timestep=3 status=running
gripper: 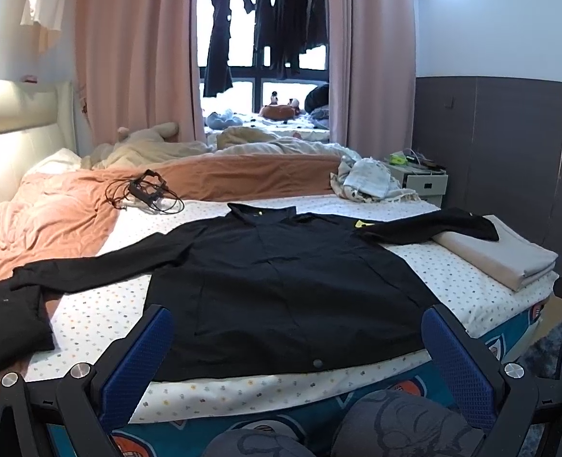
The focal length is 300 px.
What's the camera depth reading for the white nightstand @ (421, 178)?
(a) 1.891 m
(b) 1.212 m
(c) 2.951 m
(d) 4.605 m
a
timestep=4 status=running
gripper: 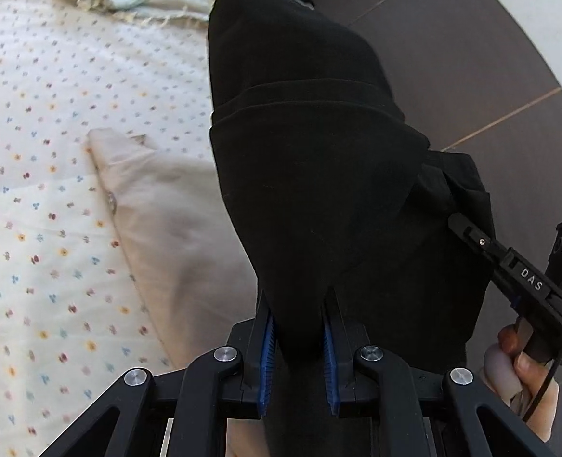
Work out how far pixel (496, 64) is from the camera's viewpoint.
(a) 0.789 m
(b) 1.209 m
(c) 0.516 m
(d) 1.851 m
a
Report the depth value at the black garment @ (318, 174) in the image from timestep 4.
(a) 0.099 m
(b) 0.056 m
a
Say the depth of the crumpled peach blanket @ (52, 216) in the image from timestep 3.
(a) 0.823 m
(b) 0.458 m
a
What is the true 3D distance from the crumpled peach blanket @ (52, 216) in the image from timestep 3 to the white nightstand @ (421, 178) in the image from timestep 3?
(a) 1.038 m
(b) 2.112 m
b
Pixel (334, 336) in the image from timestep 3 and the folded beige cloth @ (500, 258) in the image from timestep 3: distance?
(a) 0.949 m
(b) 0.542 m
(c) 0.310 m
b
